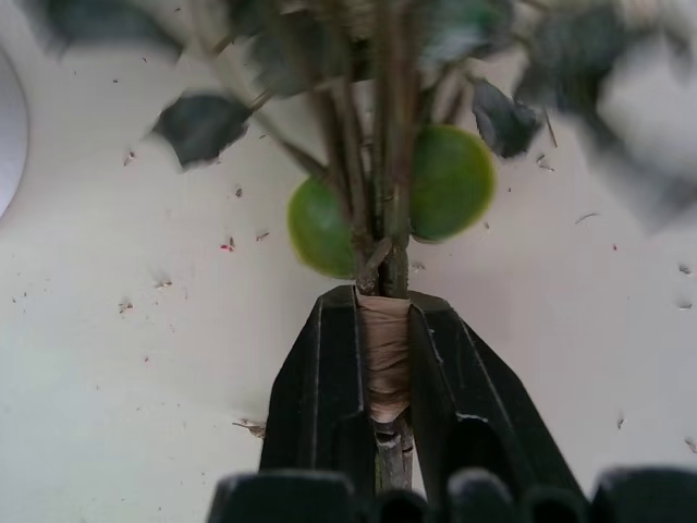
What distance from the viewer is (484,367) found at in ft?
0.231

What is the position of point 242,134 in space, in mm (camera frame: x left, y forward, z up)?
(28, 120, 35)

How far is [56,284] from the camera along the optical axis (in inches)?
5.04

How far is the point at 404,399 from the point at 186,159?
89 millimetres

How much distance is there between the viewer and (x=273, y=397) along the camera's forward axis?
0.068 metres

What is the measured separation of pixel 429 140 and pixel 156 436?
0.112m

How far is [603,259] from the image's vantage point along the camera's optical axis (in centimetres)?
12.4

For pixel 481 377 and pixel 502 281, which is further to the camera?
pixel 502 281

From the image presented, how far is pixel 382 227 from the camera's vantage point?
92mm

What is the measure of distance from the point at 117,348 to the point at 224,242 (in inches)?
1.78

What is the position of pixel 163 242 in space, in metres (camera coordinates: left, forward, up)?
(0.053, 0.128, 0.005)

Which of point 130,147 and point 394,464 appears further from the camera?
point 130,147

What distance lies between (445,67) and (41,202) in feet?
0.387

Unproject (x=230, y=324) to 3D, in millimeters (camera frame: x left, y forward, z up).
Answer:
(33, 127, -19)

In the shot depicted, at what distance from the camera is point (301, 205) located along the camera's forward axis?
9.6cm

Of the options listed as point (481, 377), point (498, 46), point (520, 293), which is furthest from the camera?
point (520, 293)

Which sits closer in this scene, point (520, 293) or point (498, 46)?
point (498, 46)

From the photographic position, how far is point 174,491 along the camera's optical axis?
0.125 meters

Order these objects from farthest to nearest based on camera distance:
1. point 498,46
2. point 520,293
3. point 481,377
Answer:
point 520,293, point 498,46, point 481,377

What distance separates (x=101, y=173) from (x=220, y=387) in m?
0.072

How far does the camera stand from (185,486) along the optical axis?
0.125 metres

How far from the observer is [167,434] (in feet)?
0.413
